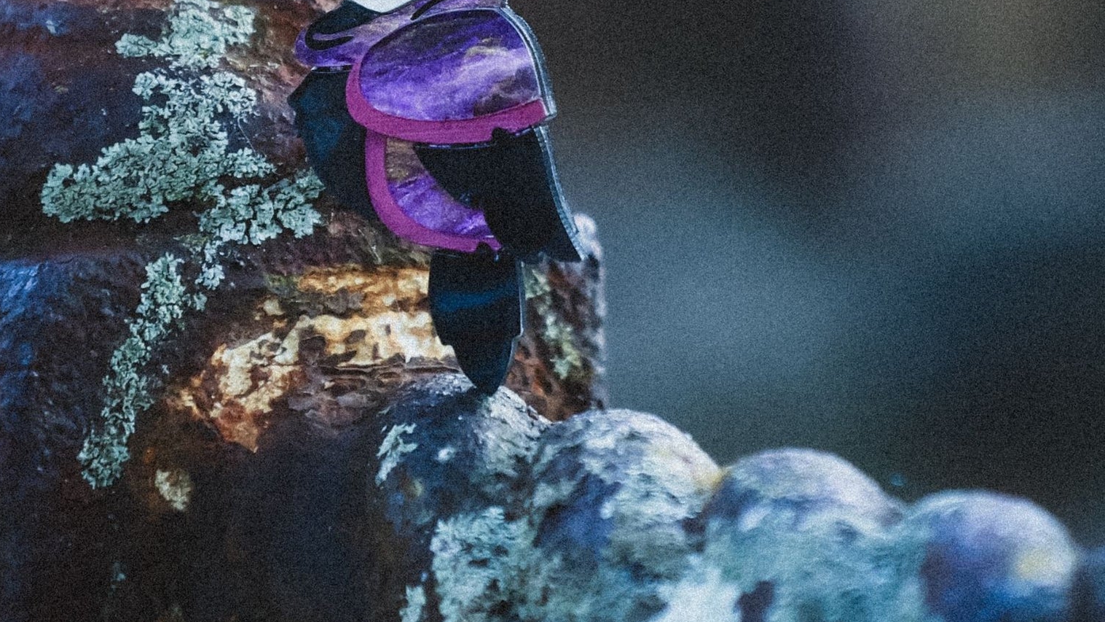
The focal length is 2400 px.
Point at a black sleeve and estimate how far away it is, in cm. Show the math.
Pixel: (508, 190)
Endpoints: (418, 144), (578, 251)
Apparent size = √((578 − 418)² + (251 − 144)²) = 192 px
Physical size ≈ 2.1 cm
Depth = focal length × physical size / apparent size = 2400 × 2.1 / 192 = 26.2 cm
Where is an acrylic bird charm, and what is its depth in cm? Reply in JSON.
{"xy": [425, 9], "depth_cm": 26.6}
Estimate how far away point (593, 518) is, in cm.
24.2
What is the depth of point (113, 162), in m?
0.276
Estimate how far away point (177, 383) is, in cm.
27.6
